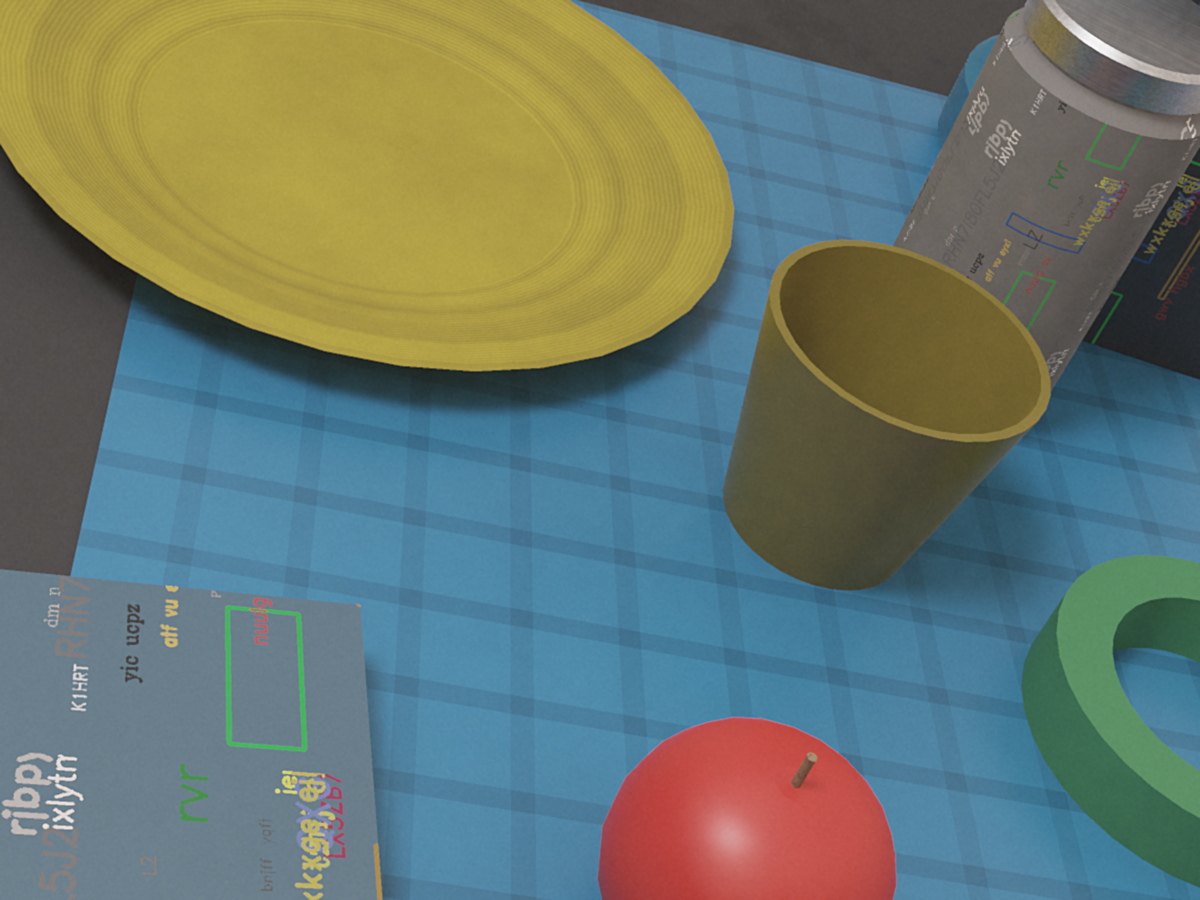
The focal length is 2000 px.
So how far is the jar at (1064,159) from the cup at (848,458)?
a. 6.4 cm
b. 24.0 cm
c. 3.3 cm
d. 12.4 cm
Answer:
d.
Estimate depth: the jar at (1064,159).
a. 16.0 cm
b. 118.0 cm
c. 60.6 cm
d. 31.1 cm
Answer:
c.
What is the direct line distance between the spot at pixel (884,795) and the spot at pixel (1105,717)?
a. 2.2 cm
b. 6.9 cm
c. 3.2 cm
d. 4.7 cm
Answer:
b.
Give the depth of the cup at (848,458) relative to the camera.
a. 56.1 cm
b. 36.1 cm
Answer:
a.
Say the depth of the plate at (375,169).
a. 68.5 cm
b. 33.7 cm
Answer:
a.
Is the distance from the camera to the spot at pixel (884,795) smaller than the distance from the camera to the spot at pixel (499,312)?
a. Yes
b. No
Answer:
a.
